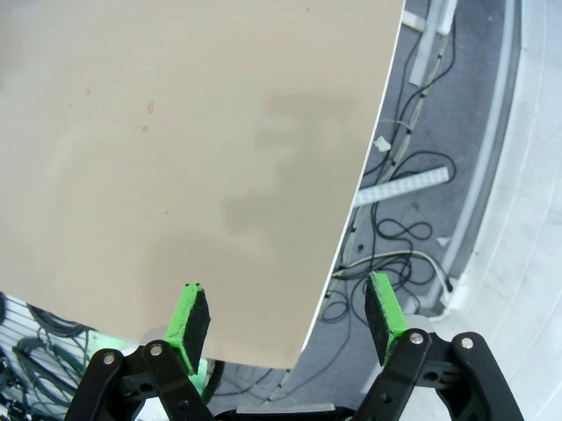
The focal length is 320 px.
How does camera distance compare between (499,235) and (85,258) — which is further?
(499,235)

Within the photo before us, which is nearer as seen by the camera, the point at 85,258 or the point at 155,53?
the point at 155,53

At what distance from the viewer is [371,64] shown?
29.5cm

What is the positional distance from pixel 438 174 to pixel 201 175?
4.241 feet

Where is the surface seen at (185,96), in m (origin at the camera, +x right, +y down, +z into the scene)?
(-0.094, -0.118, 0.289)

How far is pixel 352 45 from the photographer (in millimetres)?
287

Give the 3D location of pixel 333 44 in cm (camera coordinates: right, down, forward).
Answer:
(5.2, -17.3, 28.5)

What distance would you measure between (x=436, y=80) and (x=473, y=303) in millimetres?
1054

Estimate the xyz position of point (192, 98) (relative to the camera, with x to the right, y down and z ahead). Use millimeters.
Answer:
(-87, -116, 291)

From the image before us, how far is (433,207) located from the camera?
4.484 feet

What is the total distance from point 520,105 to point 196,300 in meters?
1.635

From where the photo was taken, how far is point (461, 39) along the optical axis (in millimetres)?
1122

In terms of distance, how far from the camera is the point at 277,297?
0.371 m

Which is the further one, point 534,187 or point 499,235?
point 499,235

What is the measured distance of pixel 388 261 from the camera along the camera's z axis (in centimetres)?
143.0

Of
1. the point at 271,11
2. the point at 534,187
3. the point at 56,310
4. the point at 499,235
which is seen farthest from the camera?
the point at 499,235

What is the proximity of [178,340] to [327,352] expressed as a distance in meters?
1.573

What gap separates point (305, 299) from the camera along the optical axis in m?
0.375

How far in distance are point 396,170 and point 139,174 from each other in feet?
3.905

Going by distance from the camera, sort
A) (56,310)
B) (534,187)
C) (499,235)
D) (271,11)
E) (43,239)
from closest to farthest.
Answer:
(271,11) < (43,239) < (56,310) < (534,187) < (499,235)

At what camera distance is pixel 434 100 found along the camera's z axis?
121.1 cm

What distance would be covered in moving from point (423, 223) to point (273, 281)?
1.226 meters

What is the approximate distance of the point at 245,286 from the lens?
361mm
